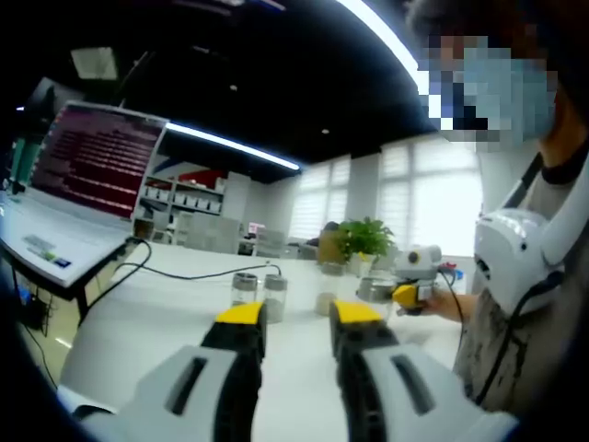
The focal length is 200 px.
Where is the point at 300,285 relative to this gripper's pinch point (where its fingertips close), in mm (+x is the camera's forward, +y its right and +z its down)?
(537, 9, 192)

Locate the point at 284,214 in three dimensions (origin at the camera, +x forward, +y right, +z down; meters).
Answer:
(5.160, -0.370, -0.120)

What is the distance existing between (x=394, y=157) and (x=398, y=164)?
0.160m

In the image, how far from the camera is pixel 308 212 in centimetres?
438.2

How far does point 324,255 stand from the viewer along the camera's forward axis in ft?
4.289

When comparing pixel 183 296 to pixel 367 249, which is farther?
pixel 367 249

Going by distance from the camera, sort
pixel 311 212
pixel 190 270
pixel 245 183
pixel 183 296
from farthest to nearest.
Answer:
pixel 245 183 > pixel 311 212 > pixel 190 270 > pixel 183 296

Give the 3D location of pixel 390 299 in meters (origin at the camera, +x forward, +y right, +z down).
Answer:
(0.220, 0.124, 0.109)

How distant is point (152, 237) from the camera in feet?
8.413

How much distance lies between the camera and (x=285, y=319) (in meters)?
0.358

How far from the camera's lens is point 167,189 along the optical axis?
425.3cm

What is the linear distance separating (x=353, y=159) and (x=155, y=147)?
3.667 m

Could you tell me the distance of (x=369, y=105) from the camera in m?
2.337

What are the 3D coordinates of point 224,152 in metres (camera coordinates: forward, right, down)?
(4.629, -1.986, -1.762)

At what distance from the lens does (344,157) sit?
377.0 centimetres

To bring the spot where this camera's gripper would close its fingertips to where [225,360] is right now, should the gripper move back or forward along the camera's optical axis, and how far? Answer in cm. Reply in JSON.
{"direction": "back", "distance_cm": 7.5}

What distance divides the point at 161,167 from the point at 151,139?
5.429 m

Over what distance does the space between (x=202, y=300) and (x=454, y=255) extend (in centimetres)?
264.8

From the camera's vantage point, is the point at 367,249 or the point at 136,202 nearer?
the point at 136,202

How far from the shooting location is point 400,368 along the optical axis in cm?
4.2

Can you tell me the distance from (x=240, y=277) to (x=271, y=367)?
162 mm

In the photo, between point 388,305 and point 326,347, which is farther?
point 326,347

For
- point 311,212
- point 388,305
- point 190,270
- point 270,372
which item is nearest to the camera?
point 270,372

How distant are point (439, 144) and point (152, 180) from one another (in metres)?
6.329

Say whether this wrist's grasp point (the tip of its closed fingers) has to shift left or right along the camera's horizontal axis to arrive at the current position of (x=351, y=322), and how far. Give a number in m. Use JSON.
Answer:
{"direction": "right", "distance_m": 0.027}

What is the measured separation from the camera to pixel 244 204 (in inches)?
213.89

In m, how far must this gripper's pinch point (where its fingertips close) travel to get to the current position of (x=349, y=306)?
0.040
